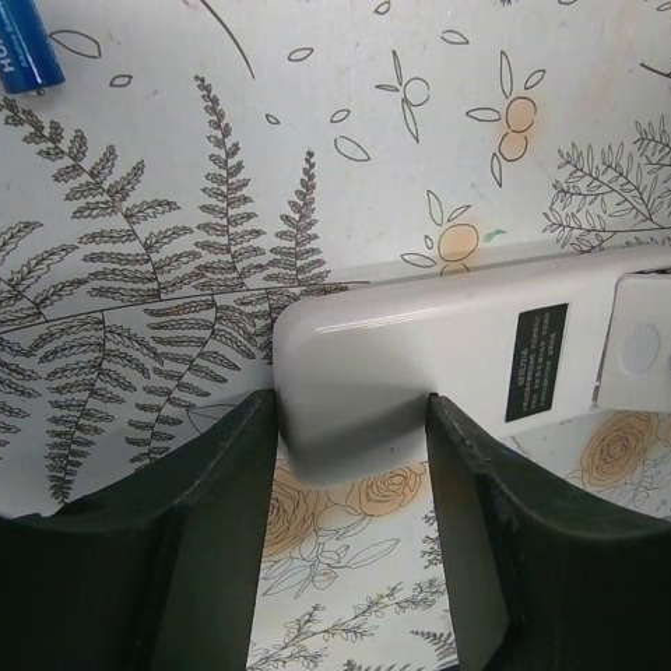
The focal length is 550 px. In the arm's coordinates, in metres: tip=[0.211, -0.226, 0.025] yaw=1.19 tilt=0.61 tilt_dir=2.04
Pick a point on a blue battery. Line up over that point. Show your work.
Blue battery: at (11, 28)
Going straight down, the gripper lands at: (351, 406)
Offset right in the image ≈ -0.061 m
Offset up in the image ≈ 0.089 m
Image right, in the arm's axes = (cos(yaw), sin(yaw)) = (cos(1.19), sin(1.19)) = (0.372, 0.928)
Image up, in the arm's axes = (-sin(yaw), cos(yaw)) = (-0.928, 0.372)
Move = offset right · image right + offset up · image up = -0.061 · (0.372, 0.928) + 0.089 · (-0.928, 0.372) = (-0.105, -0.024) m
Goal = tip + move = (0.211, -0.226) + (-0.105, -0.024) = (0.106, -0.250) m
Length of the move = √((-0.105)² + (-0.024)²) = 0.108 m
Lined up before the move (within 0.02 m)? 0.108 ≥ 0.02, so no
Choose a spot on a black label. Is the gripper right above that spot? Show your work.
Black label: at (540, 327)
Going straight down, the gripper lands at: (351, 406)
Offset right in the image ≈ 0.052 m
Offset up in the image ≈ 0.019 m
Image right, in the arm's axes = (cos(yaw), sin(yaw)) = (cos(1.19), sin(1.19)) = (0.372, 0.928)
Image up, in the arm's axes = (-sin(yaw), cos(yaw)) = (-0.928, 0.372)
Move = offset right · image right + offset up · image up = 0.052 · (0.372, 0.928) + 0.019 · (-0.928, 0.372) = (0.002, 0.055) m
Goal = tip + move = (0.211, -0.226) + (0.002, 0.055) = (0.213, -0.171) m
Length of the move = √(0.002² + 0.055²) = 0.055 m
Lined up (within 0.02 m)? 0.055 ≥ 0.02, so no
